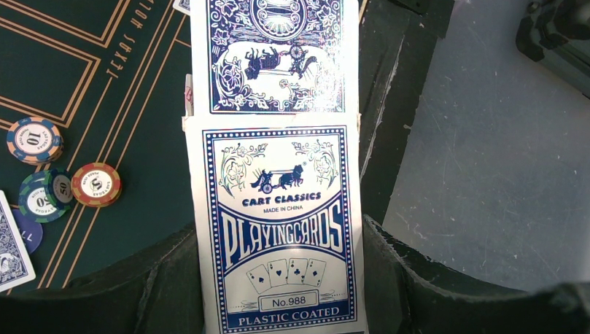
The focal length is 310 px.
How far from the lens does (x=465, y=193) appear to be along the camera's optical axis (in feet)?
1.412

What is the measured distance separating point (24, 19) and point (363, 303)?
15.83 inches

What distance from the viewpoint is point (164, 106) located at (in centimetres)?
34.1

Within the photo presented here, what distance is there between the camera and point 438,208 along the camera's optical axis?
1.370 feet

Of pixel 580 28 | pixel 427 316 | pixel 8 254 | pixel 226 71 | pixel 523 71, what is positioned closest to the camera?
pixel 427 316

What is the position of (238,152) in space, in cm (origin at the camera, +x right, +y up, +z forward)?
(-2.0, 0.5, 11.1)

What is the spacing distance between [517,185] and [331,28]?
1.541 feet

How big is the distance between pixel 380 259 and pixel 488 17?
0.525 metres

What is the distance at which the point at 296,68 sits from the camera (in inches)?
4.59

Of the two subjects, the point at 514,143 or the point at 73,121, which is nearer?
the point at 73,121

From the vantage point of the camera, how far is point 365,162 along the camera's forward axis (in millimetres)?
396

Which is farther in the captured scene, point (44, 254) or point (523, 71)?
point (523, 71)

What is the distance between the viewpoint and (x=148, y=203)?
330 mm

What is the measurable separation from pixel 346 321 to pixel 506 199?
17.16 inches

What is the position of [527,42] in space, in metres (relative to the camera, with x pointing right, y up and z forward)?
(0.351, 0.188, 0.457)

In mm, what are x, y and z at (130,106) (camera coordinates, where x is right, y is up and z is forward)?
(-173, 63, 332)

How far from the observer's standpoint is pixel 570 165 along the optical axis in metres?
0.485

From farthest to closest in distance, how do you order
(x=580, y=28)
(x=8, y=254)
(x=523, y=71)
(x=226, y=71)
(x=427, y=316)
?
(x=523, y=71)
(x=580, y=28)
(x=8, y=254)
(x=226, y=71)
(x=427, y=316)

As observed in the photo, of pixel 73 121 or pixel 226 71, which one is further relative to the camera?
pixel 73 121

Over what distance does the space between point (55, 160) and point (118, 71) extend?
0.107 metres

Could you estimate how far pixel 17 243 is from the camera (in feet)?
0.963

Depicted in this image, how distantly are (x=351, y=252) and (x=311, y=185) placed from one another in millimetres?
31

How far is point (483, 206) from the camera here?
437mm
